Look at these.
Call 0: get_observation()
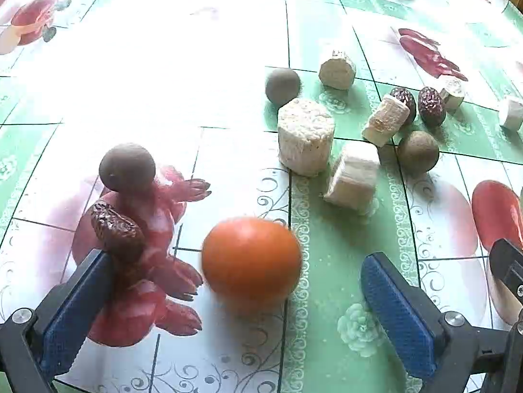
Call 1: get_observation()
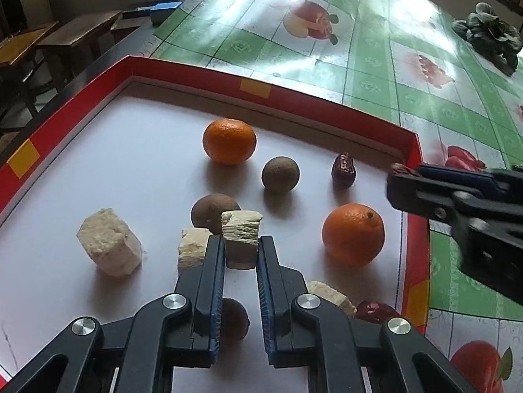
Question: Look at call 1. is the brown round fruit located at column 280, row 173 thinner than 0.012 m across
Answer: Nope.

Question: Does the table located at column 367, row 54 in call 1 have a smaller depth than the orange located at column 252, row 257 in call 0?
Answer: Nope.

